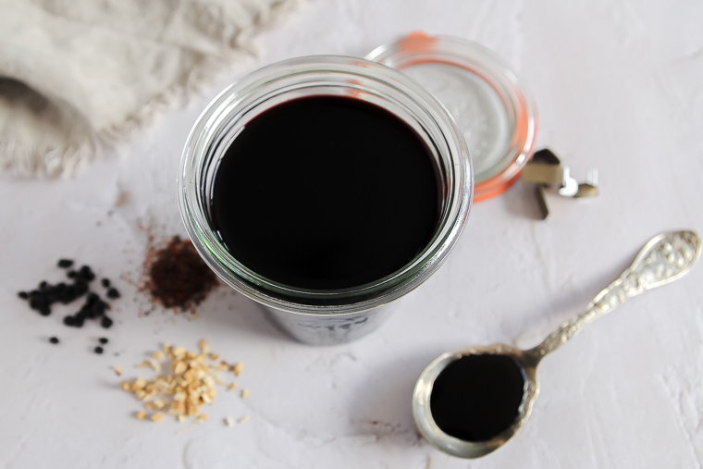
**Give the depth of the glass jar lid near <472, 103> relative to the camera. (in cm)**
about 35.9 cm

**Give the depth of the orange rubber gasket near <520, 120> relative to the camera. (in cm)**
about 35.1 cm

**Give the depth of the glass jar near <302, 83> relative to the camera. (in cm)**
about 28.6 cm

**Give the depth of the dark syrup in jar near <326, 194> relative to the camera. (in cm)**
about 26.5 cm

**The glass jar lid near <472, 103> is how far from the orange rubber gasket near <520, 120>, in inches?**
about 1.0 in

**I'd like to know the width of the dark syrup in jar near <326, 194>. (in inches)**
about 3.1 in

